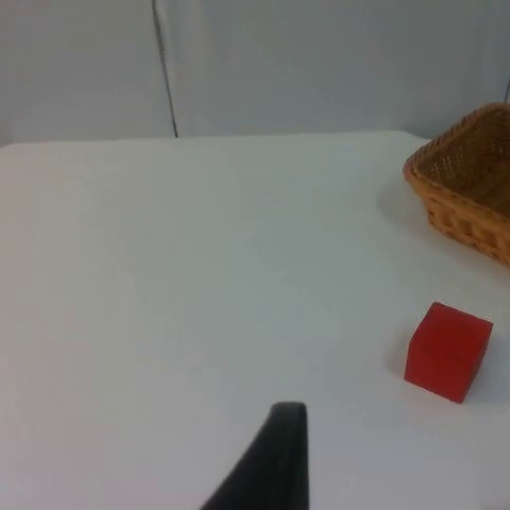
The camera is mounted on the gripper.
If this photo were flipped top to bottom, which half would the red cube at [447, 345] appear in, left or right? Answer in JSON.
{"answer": "right"}
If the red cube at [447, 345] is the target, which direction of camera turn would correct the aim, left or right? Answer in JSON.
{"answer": "right"}
